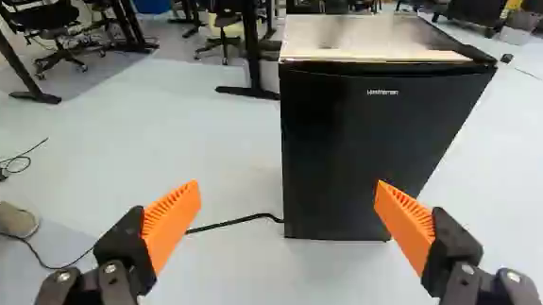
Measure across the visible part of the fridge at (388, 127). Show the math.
True span ≈ 45.4 cm
Edges: (281, 127), (461, 127)
Apparent span = 461 − 281 = 180 px
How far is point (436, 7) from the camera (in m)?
3.595
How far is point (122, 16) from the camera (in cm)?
234.2
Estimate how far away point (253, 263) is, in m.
0.835
